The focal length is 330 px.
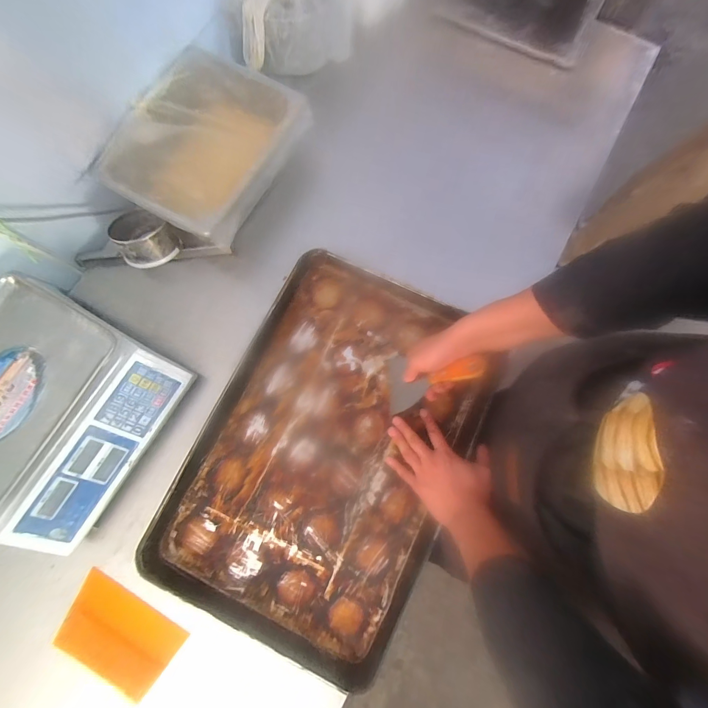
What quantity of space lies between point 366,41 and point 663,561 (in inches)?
38.32

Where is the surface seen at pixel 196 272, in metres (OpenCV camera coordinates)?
(-0.354, -0.182, 0.751)

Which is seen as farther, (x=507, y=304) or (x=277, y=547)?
(x=277, y=547)

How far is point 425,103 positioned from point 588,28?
389mm

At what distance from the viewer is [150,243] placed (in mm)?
614

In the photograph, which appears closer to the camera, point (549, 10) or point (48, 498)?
point (48, 498)

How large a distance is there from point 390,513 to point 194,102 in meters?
0.833

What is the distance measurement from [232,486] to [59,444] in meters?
0.264

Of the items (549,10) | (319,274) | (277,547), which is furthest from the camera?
(549,10)

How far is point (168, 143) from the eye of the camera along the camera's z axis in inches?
22.93

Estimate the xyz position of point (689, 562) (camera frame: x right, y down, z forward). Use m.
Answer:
(0.177, 0.110, 0.176)

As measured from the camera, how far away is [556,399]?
40.0 cm

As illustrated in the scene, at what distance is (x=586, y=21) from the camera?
2.536 ft

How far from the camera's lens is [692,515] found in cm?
17.1

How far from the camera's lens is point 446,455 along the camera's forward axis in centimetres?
52.2

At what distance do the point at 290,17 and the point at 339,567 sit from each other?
104.0cm

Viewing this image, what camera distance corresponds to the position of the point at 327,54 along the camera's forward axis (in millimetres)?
727

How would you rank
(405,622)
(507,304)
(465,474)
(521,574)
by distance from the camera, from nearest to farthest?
(521,574), (507,304), (465,474), (405,622)

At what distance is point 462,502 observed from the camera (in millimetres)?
473

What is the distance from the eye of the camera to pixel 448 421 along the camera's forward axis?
0.589 metres

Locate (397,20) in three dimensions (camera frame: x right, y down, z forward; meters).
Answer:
(0.093, -0.705, 0.706)

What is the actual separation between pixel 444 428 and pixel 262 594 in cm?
40.2

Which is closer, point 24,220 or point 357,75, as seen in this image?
point 24,220
